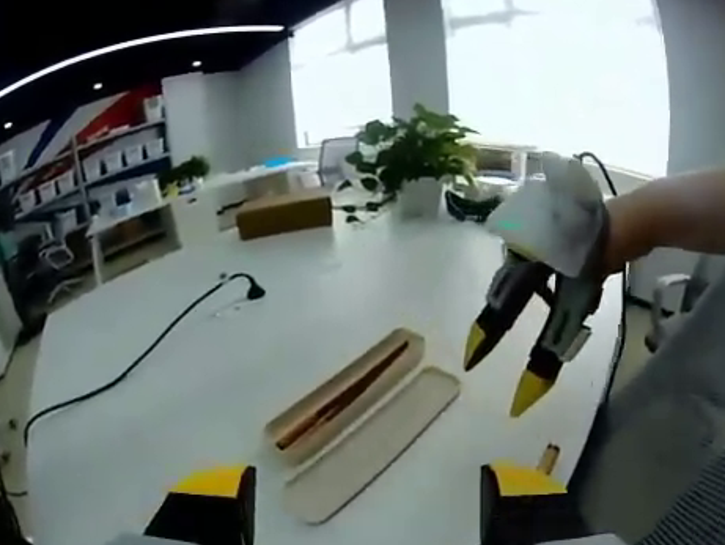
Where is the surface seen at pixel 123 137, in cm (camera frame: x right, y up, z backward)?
(-384.2, 231.4, -403.2)

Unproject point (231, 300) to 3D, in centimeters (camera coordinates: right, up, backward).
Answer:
(-26.6, -5.1, -64.0)

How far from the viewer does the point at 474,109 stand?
2.496m

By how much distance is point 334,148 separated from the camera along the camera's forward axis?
3278 mm

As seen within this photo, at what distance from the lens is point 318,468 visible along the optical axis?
28.4 cm

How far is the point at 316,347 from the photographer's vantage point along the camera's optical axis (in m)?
0.472

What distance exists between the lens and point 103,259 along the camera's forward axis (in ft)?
12.392

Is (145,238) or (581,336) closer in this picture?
(581,336)

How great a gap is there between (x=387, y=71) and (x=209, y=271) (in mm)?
3153

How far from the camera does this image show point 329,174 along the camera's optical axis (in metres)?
3.240

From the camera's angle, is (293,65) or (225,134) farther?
(225,134)

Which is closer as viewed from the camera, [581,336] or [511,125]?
[581,336]

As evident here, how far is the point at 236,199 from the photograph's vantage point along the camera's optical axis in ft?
13.920

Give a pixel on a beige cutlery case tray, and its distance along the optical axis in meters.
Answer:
(360, 370), 0.393 meters

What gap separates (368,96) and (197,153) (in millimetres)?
3253

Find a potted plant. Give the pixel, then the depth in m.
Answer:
(415, 155), 0.980 m

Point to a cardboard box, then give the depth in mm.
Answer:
[283, 216], 1005 mm

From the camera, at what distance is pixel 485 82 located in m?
2.321

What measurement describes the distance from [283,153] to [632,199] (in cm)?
513.9

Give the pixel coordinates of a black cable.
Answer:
(142, 358)

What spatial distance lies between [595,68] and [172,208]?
3.556 metres
